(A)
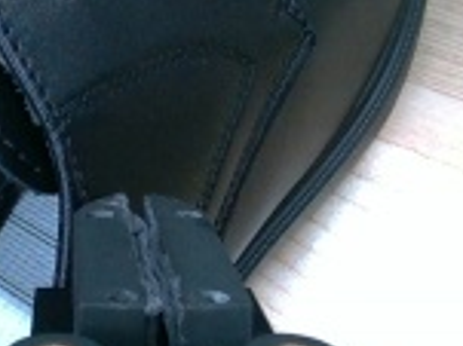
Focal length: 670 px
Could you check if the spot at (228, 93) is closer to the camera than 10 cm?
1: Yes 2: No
2
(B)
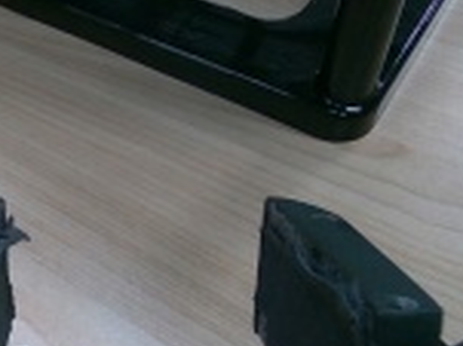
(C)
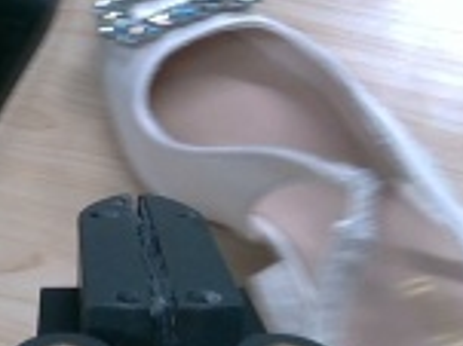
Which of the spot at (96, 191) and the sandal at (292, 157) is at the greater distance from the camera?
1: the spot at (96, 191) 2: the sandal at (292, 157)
1
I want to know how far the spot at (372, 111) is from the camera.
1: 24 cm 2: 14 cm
1
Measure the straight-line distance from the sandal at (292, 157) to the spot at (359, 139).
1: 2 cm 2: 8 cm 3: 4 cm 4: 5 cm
3
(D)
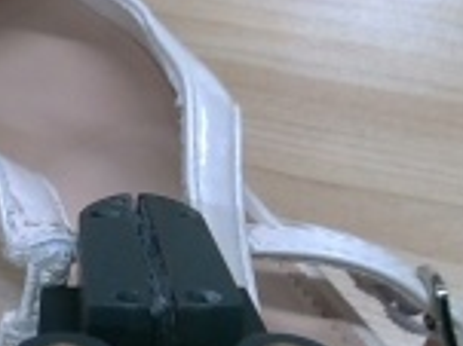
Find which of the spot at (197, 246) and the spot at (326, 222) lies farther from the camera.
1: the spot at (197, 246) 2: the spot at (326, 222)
2
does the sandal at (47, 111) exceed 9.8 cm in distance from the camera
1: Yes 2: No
1
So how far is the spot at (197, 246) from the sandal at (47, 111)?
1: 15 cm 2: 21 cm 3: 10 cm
3
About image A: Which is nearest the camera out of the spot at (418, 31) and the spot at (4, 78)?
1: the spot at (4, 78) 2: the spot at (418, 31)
1
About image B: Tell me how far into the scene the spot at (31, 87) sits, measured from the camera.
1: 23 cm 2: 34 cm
1
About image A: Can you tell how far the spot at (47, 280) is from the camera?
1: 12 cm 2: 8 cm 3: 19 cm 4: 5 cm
3
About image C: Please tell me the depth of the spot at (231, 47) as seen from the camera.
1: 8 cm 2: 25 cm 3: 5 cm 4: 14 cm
2
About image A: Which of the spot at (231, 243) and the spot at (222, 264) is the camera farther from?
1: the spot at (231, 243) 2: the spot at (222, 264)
1
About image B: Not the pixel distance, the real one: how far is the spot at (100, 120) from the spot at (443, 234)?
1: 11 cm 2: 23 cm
1
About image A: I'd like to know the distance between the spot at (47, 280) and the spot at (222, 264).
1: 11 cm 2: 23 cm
1
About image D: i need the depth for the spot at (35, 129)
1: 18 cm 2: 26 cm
1
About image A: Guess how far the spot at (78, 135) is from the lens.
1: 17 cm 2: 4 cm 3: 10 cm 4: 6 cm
3
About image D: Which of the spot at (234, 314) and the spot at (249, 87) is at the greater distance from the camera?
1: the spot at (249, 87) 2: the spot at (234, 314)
1
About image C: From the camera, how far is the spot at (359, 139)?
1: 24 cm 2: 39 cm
1
